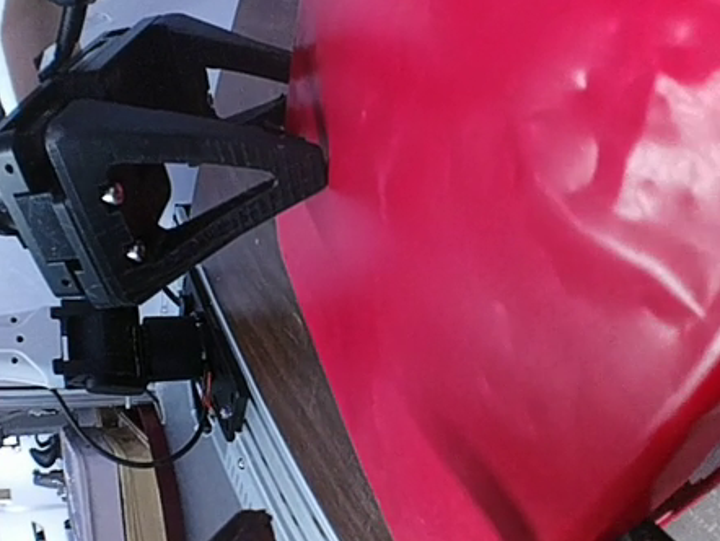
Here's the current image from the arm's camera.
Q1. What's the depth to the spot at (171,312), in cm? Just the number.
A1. 62.8

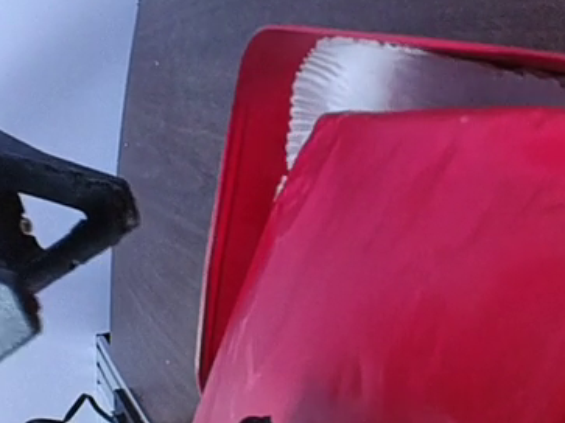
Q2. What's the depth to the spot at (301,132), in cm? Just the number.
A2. 23.8

